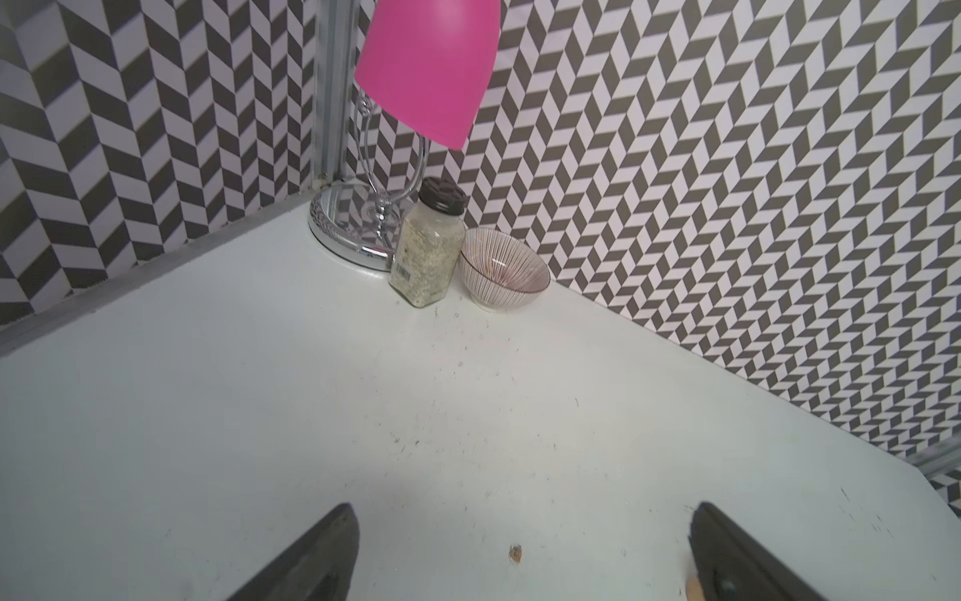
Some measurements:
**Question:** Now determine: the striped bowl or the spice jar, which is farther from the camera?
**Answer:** the striped bowl

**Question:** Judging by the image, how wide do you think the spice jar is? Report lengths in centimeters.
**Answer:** 6 centimetres

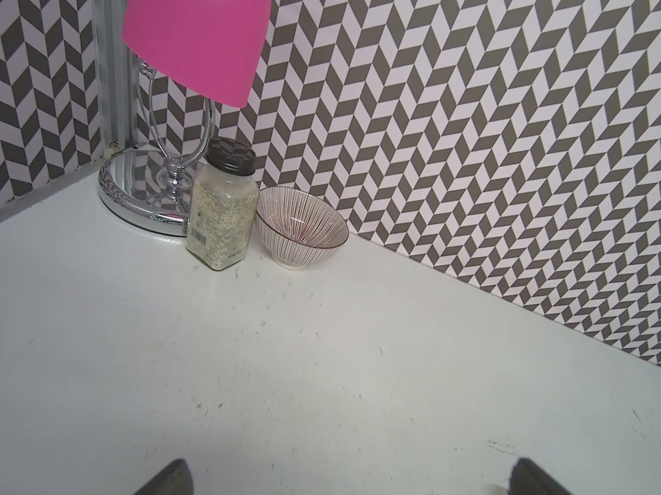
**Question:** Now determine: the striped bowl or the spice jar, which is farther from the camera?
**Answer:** the striped bowl

